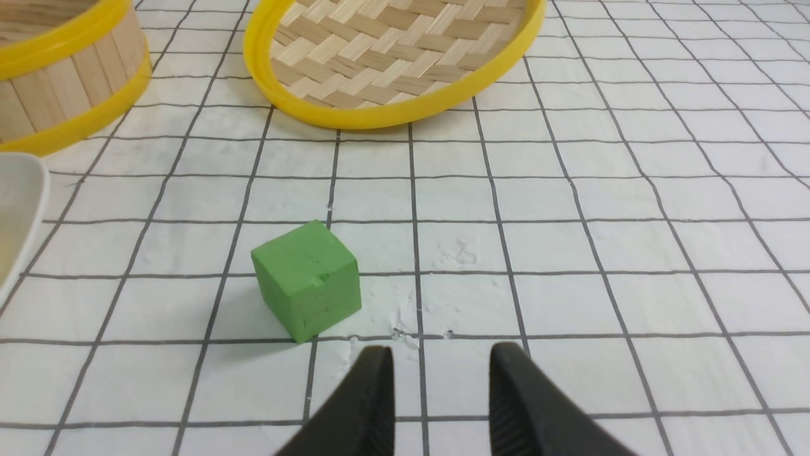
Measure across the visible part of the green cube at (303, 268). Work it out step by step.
Actual span ≈ 4.7 cm
Opposite edges: (283, 234), (336, 323)
Apparent span = √((336 - 283)² + (323 - 234)²) = 104 px
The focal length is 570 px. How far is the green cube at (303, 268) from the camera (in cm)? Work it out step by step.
Distance from the camera = focal length × actual span / apparent span = 570 × 4.7 / 104 = 25.8 cm
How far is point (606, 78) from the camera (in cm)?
45.3
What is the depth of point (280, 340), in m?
0.261
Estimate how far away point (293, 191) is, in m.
0.339
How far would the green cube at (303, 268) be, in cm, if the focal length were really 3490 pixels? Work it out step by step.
Distance from the camera = focal length × actual span / apparent span = 3490 × 4.7 / 104 = 157.7 cm
